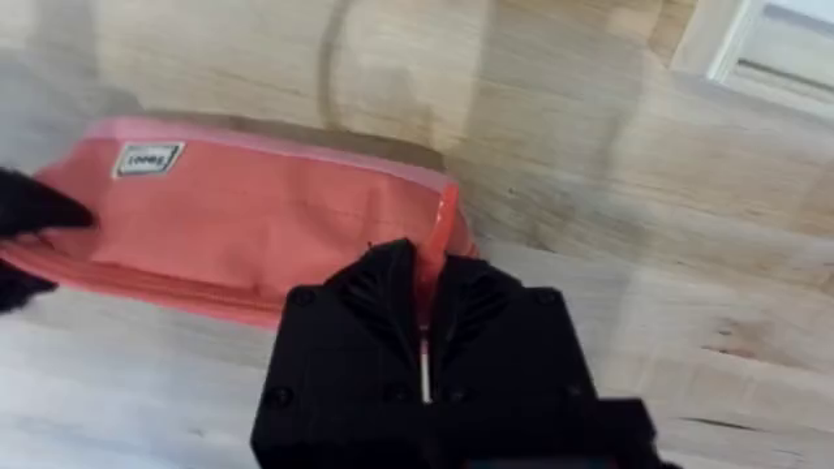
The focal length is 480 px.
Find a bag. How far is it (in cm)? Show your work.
Pixel: (239, 214)
Opposite edges: (225, 318), (260, 137)
Span in the image = √((260 − 225)² + (318 − 137)²) = 184 px
Actual span ≈ 9.0 cm
Depth = focal length × actual span / span in the image = 480 × 9.0 / 184 = 23.5 cm
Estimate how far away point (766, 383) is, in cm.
32.6
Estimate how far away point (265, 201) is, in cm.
22.2
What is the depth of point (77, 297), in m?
0.32
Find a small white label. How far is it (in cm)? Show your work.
Pixel: (146, 158)
Opposite edges: (118, 160), (178, 156)
Span in the image = √((178 − 118)² + (160 − 156)²) = 60 px
Actual span ≈ 3.0 cm
Depth = focal length × actual span / span in the image = 480 × 3.0 / 60 = 24.0 cm
